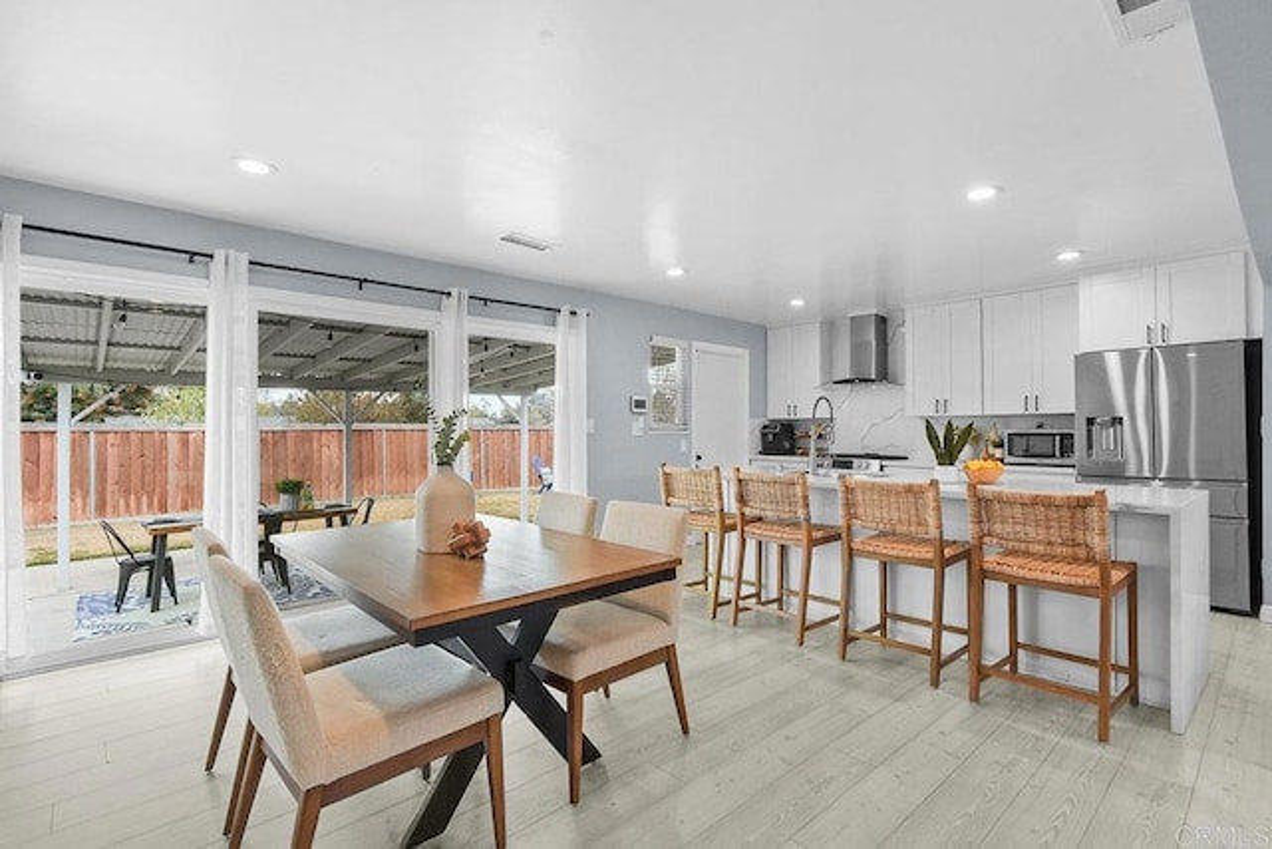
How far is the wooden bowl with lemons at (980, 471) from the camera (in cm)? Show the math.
Endpoints: (962, 471), (1003, 469)
True size: about 20.9 cm
Size in the image = sqrt((1003 - 962)^2 + (471 - 469)^2) = 41 px
Focal length: about 640 px
Depth = focal length * true size / size in the image = 640 * 20.9 / 41 = 326.2 cm
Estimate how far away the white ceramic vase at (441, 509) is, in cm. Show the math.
Endpoints: (445, 465), (445, 553)
True size: about 31.5 cm
Size in the image = 553 - 465 = 88 px
Depth = focal length * true size / size in the image = 640 * 31.5 / 88 = 229.1 cm
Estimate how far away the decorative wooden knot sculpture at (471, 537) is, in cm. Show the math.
Endpoints: (448, 539), (490, 539)
True size: about 14.2 cm
Size in the image = 490 - 448 = 42 px
Depth = focal length * true size / size in the image = 640 * 14.2 / 42 = 216.4 cm
